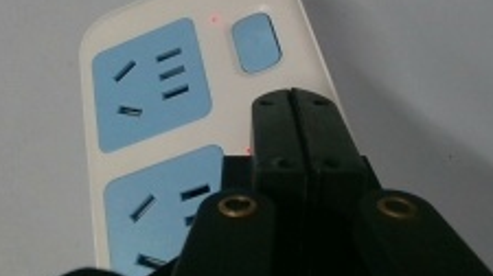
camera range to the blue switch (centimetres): 13
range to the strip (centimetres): 13
